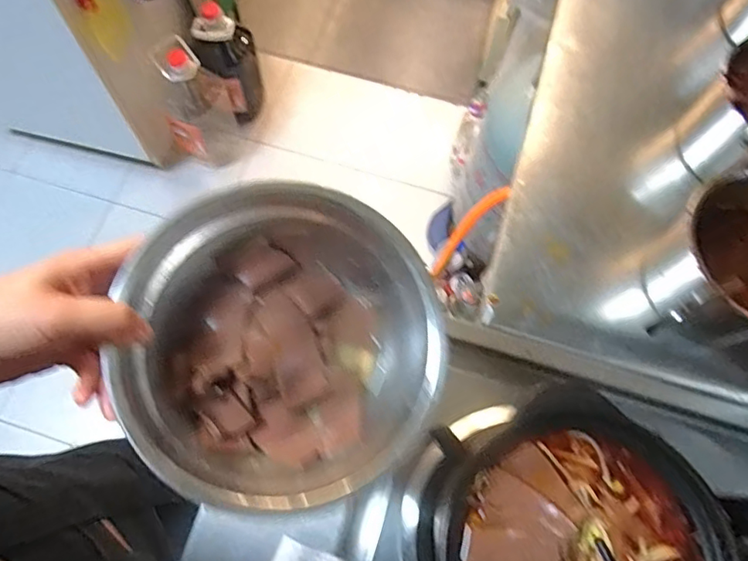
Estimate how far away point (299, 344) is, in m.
0.30
